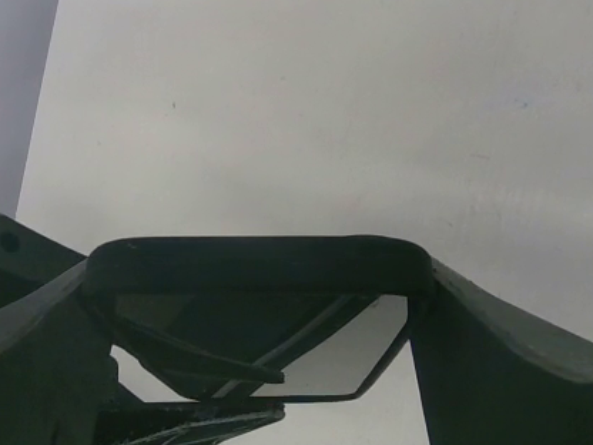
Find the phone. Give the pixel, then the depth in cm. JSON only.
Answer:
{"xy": [260, 264], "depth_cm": 11.1}

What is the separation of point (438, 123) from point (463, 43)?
1.96 inches

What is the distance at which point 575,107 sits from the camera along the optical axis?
0.963ft

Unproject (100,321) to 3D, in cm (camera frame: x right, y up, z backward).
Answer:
(-4.3, -2.2, -12.2)

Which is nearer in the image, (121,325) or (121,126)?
(121,325)

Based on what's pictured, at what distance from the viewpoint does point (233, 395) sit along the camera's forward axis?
183 mm

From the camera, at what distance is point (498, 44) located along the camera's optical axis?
1.053 feet

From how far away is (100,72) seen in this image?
600 millimetres

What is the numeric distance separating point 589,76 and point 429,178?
3.95 inches

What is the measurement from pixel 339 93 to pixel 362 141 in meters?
0.04

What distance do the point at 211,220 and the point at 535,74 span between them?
26.9 centimetres

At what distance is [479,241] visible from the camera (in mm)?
321

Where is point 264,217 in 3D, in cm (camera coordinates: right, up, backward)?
(-2.5, 0.4, -42.8)

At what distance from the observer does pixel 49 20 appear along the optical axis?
0.77 meters

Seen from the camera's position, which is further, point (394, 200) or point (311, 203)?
point (311, 203)

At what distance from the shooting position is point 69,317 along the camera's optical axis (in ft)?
0.34

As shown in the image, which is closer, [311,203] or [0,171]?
[311,203]

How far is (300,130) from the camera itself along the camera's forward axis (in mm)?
411
